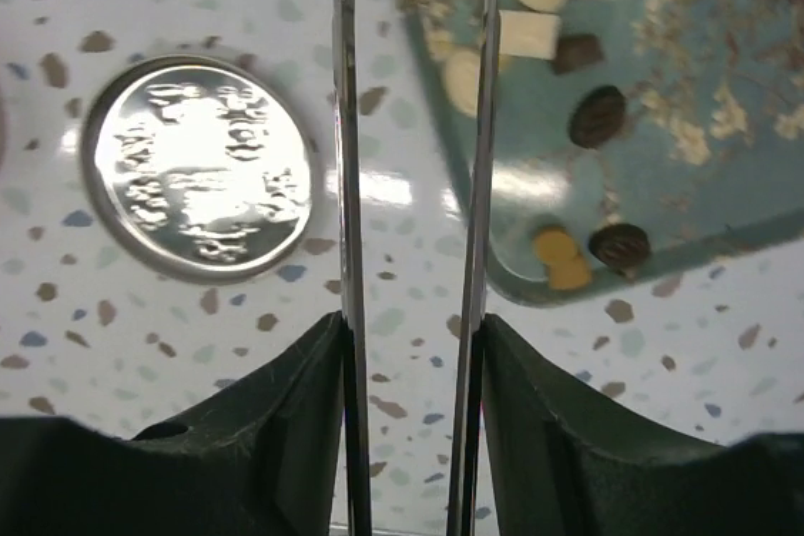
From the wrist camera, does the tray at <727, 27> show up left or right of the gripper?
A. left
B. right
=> B
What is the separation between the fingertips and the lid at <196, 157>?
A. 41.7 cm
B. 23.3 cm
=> B
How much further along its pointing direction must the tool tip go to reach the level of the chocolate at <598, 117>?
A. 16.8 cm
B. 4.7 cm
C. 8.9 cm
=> A
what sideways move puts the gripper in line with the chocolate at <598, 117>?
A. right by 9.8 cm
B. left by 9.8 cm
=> A
